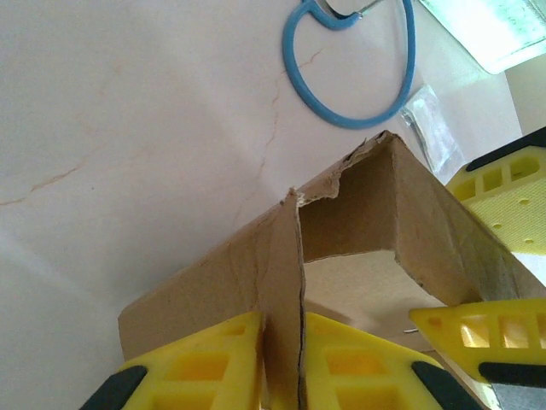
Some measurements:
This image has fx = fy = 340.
Operator: Is the brown paper box at [381, 222] closer to the image's left edge than to its right edge?
A: yes
B: no
Robot: B
Operator: If the gripper must move toward the stethoscope at [334, 21], should it shift left or right in the camera image?
A: left
B: right
Robot: B
